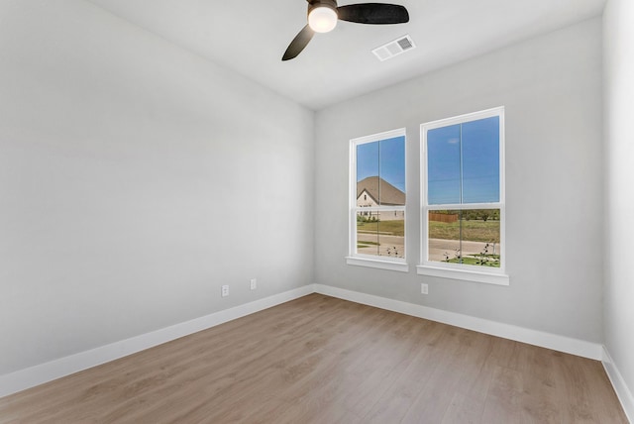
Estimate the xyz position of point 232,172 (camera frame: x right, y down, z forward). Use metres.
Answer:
(-1.02, -0.47, 3.30)

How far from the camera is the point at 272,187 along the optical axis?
12.5 ft

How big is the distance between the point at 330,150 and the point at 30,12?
3311 millimetres

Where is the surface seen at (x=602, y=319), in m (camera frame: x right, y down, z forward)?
(2.44, 0.92, 2.33)

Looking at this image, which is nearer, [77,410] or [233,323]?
[77,410]

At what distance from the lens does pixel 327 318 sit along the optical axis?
3326 mm

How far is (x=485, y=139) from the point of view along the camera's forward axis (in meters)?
3.01

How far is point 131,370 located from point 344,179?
326 cm

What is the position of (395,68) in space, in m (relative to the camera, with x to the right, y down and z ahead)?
(0.93, -1.68, 3.21)

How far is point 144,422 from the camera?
164cm

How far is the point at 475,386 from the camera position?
199 cm

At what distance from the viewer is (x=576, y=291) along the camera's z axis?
244cm

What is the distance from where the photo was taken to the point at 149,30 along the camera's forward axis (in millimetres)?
2588

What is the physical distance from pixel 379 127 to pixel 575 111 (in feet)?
6.48

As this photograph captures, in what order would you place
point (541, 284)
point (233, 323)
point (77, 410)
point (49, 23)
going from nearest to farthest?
1. point (77, 410)
2. point (49, 23)
3. point (541, 284)
4. point (233, 323)

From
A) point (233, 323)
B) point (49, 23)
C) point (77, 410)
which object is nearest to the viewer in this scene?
point (77, 410)

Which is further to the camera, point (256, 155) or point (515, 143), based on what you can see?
point (256, 155)

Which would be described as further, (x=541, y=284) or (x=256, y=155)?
(x=256, y=155)

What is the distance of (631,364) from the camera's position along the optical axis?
1685 millimetres

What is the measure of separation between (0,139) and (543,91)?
14.6ft

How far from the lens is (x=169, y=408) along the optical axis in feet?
5.77

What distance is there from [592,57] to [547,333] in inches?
98.7

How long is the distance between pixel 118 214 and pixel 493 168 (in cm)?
373
